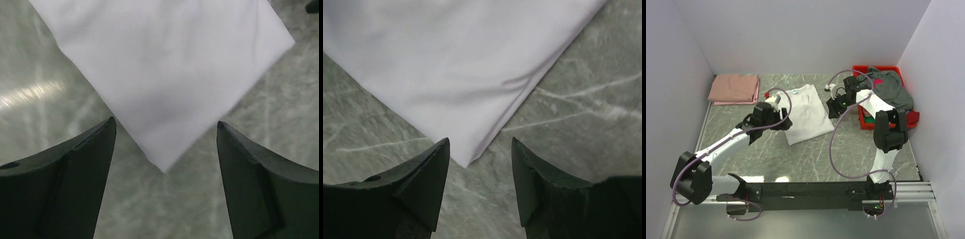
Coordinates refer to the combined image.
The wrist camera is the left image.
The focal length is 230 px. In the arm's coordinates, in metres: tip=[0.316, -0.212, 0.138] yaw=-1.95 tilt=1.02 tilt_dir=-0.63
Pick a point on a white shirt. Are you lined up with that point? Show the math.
White shirt: at (164, 42)
Going straight down, the gripper lands at: (130, 121)
Error right in the image ~ 0.035 m
Error up in the image ~ 0.093 m
Image right, in the arm's axes = (cos(yaw), sin(yaw)) = (cos(-1.95), sin(-1.95)) = (-0.370, -0.929)
Image up, in the arm's axes = (-sin(yaw), cos(yaw)) = (0.929, -0.370)
Move = error right * image right + error up * image up = 0.035 * (-0.370, -0.929) + 0.093 * (0.929, -0.370) = (0.073, -0.067) m
Target = tip + move = (0.316, -0.212) + (0.073, -0.067) = (0.389, -0.279) m
Length of the move = sqrt(0.073**2 + (-0.067)**2) = 0.099 m
Lined up (within 0.02 m)? 0.099 >= 0.02, so no
